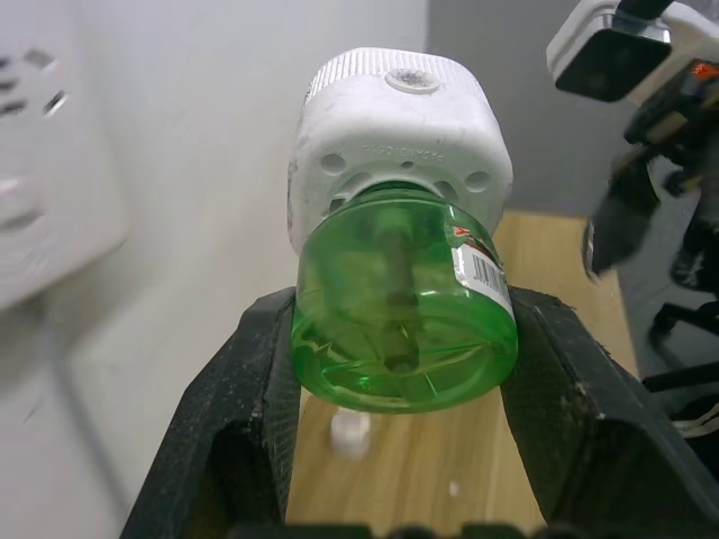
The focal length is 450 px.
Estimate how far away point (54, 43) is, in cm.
15.4
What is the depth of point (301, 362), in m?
0.081
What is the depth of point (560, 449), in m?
0.066
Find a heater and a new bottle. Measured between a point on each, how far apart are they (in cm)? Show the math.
Heater: at (398, 119), depth ≈ 8.9 cm
New bottle: at (402, 316), depth ≈ 7.2 cm
Gap across the image ≈ 3.7 cm
Depth gap = 8.9 − 7.2 = 1.7 cm
Total distance = √(gap across the image² + depth gap²) = √(3.7² + 1.7²) = 4.1 cm
